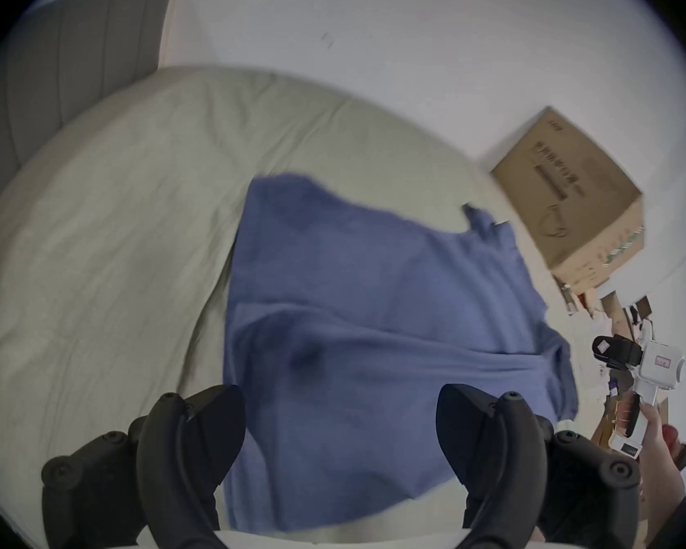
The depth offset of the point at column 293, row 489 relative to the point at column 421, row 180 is -32.7 cm.
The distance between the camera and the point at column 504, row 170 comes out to 88.4 cm.
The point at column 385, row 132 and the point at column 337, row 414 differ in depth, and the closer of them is the point at column 337, row 414.
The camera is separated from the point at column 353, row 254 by 24.6 cm.
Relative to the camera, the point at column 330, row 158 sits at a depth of 34.7 cm.
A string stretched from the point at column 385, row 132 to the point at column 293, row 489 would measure 67.4 cm.
